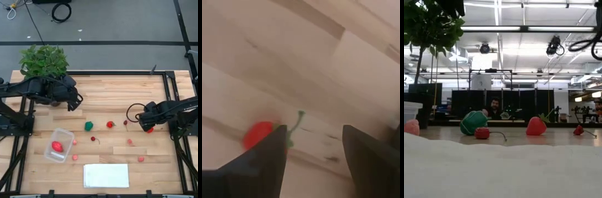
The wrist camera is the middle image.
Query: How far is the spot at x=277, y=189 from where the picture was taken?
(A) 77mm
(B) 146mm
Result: A
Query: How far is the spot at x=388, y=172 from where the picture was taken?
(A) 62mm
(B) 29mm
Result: A
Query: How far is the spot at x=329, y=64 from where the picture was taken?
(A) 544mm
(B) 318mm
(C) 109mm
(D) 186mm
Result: D
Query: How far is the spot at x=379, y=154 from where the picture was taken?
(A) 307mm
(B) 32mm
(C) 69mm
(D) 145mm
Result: C
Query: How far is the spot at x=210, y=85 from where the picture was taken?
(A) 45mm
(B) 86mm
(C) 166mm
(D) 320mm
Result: C
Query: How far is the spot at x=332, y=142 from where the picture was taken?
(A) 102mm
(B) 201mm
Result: B
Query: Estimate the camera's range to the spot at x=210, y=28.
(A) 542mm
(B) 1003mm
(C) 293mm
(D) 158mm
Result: D
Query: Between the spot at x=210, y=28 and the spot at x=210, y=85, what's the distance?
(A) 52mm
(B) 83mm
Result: A
